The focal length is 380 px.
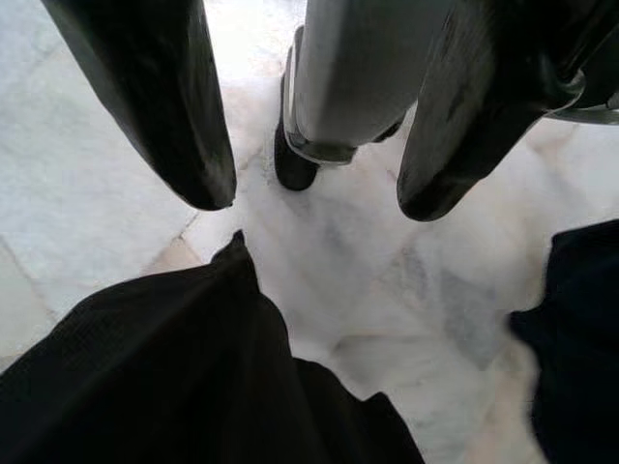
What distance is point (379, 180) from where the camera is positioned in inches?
25.41

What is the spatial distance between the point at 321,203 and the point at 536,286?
1.337 feet

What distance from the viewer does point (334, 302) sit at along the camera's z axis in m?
0.635

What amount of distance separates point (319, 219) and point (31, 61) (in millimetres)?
498

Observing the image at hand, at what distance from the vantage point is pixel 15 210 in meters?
0.582

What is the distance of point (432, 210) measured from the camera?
91 millimetres

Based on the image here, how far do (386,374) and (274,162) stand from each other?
15.62 inches

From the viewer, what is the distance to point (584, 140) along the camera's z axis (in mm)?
699

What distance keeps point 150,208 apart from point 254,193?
0.163 metres

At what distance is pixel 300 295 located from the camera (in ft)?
2.062

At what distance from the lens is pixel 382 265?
0.646 metres

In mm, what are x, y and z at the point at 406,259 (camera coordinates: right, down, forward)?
(163, 36, 651)

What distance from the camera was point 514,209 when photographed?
2.219ft

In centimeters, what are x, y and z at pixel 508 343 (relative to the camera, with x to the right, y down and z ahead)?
(34.7, 18.5, 67.3)

